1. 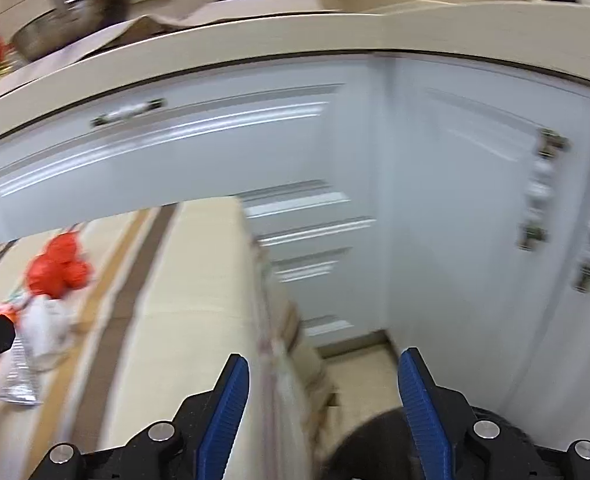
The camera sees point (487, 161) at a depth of 35.7 centimetres.
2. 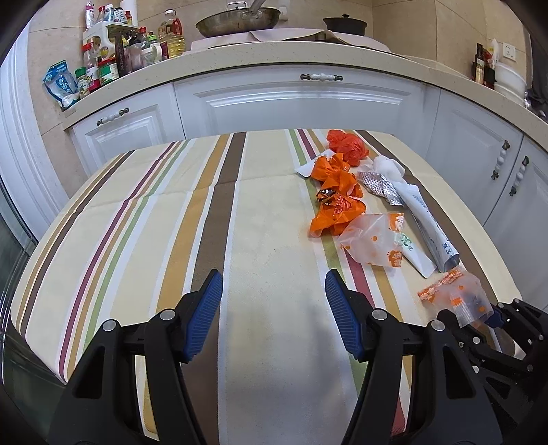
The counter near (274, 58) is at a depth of 40.3 centimetres.
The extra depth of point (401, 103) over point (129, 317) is 37.9 centimetres.
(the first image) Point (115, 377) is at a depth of 19.7 centimetres.
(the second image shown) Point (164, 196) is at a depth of 28.1 centimetres.
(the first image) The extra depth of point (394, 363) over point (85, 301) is 57.4 centimetres.
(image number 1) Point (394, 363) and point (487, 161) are 63.6 centimetres apart.
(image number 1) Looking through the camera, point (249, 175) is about 58.3 centimetres away.
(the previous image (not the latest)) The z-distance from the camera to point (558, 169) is 24.9 centimetres.
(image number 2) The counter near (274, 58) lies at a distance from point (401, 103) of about 43.8 centimetres.
